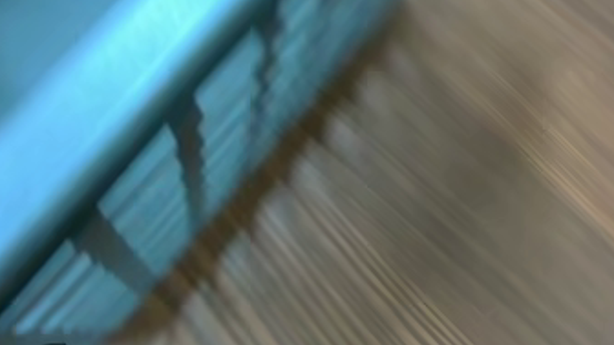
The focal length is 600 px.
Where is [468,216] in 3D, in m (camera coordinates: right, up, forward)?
(0.107, -0.029, 0.385)

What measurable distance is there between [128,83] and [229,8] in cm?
2.3

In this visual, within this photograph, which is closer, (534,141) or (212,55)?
(212,55)

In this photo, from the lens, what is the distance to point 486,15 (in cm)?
44.0

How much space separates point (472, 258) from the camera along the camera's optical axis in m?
0.376

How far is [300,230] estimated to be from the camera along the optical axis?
373 millimetres

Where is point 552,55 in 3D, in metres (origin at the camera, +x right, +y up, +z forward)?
(0.187, 0.089, 0.433)

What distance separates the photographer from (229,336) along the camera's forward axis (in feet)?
1.147

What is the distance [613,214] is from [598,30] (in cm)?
15.3

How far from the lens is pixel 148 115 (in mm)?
109

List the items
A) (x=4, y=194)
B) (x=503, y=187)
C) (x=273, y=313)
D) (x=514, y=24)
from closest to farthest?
(x=4, y=194) < (x=273, y=313) < (x=503, y=187) < (x=514, y=24)

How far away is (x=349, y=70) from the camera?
41.5cm

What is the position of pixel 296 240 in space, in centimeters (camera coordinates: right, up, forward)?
(-0.5, -4.2, 37.1)

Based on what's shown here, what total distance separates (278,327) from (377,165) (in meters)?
0.121

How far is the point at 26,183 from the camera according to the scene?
0.337ft

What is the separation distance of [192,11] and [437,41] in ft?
1.129

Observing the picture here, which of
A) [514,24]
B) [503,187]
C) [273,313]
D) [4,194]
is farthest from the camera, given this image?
[514,24]

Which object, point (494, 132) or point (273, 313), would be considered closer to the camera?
point (273, 313)

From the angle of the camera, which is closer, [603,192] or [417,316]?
[417,316]

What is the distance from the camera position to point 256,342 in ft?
1.148

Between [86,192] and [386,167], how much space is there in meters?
0.301

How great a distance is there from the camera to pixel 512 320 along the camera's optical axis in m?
0.364

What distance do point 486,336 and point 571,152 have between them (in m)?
0.148
